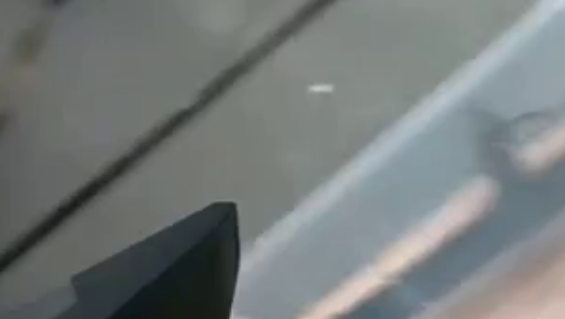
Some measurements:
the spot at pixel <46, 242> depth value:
7.2 feet
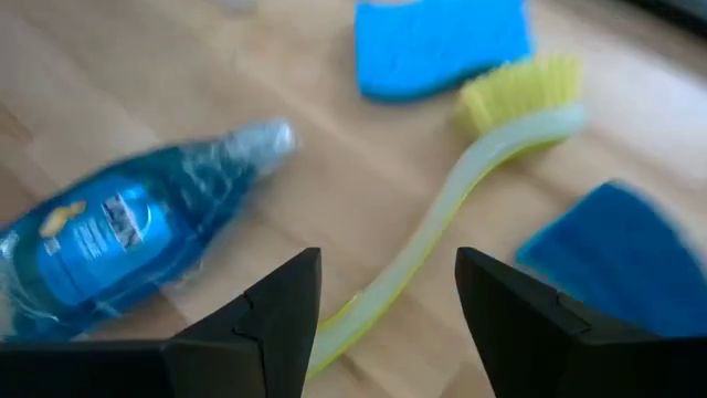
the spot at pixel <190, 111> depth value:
0.8 feet
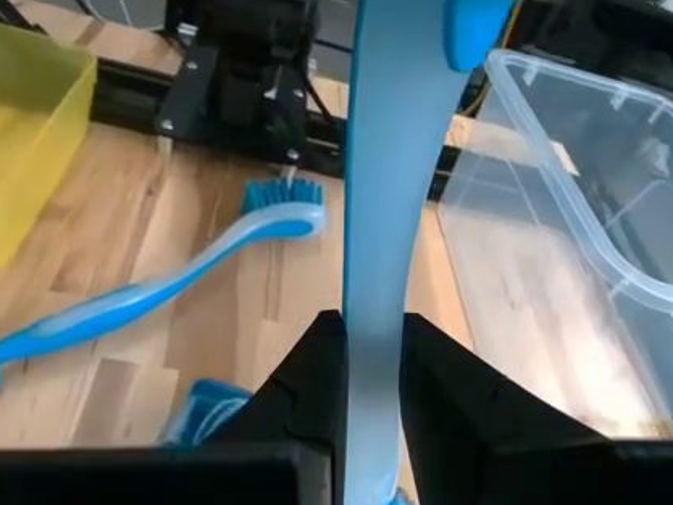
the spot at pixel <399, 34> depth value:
0.2 feet
